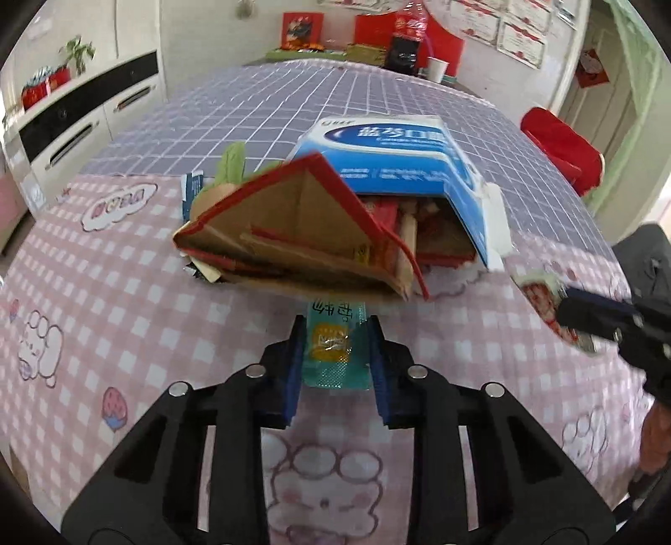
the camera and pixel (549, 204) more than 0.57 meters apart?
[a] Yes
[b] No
b
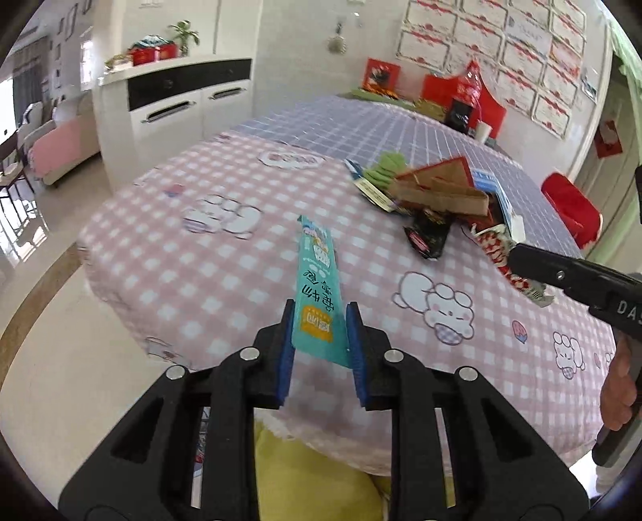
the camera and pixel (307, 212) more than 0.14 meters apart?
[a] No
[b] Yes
b
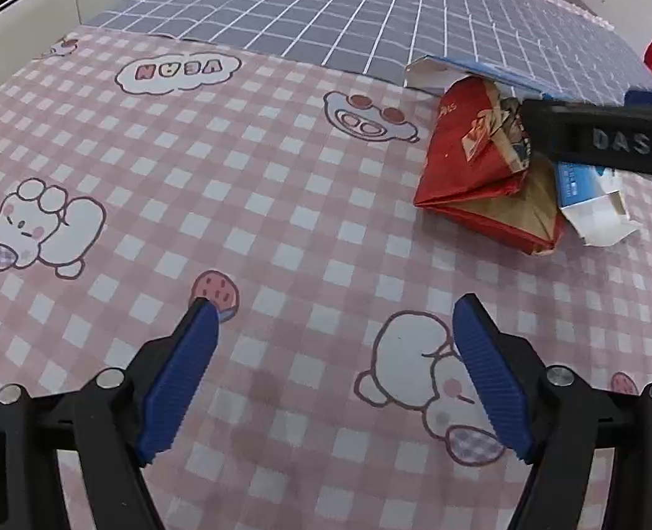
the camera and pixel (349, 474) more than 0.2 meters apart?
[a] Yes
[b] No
b
